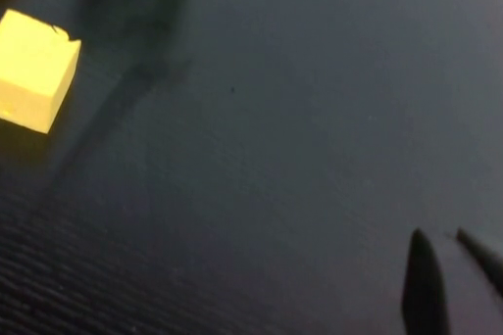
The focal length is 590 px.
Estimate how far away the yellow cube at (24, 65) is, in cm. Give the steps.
Actual size ≈ 5.1 cm
Opposite edges: (4, 119), (41, 23)
Size in pixels = √((41 − 4)² + (119 − 23)²) = 103 px
Depth = focal length × actual size ÷ size in pixels = 590 × 5.1 ÷ 103 = 29.2 cm
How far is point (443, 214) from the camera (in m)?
0.363
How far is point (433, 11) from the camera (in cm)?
45.1
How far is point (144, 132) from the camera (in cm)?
31.8
